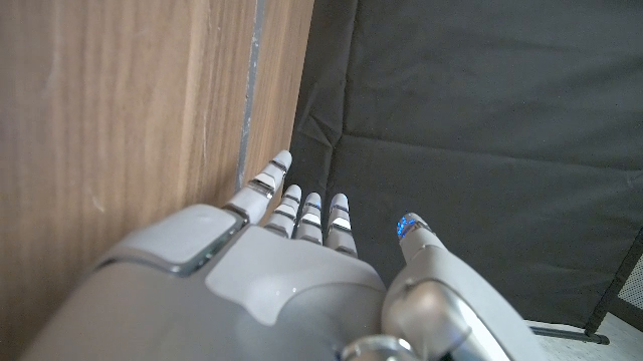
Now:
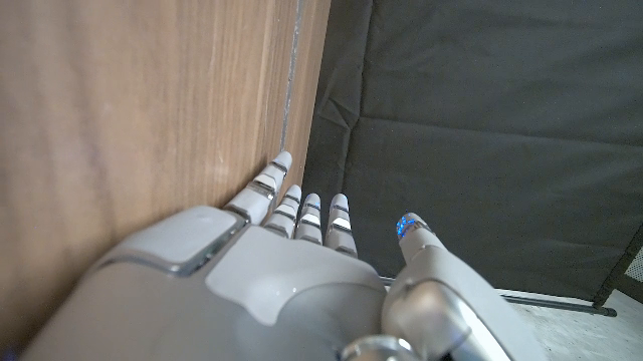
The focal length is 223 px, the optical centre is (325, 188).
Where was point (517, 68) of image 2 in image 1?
[502, 89]
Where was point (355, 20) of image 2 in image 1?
[336, 36]
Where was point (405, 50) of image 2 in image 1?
[388, 68]
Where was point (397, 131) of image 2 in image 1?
[381, 150]
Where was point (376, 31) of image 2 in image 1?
[358, 47]
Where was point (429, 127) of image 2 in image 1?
[414, 147]
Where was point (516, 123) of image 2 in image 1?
[503, 145]
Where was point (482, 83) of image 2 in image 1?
[467, 103]
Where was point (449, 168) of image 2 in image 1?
[435, 189]
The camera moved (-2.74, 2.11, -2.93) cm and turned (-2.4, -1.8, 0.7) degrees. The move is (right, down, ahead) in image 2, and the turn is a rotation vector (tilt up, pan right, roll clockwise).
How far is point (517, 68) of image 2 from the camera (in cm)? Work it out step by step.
Match in image 1: (502, 89)
Lens distortion: small, but non-square pixels can throw off triangulation
Depth ~ 44.7 cm
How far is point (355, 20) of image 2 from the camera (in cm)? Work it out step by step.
Match in image 1: (336, 36)
Lens distortion: small, but non-square pixels can throw off triangulation
Depth ~ 44.4 cm
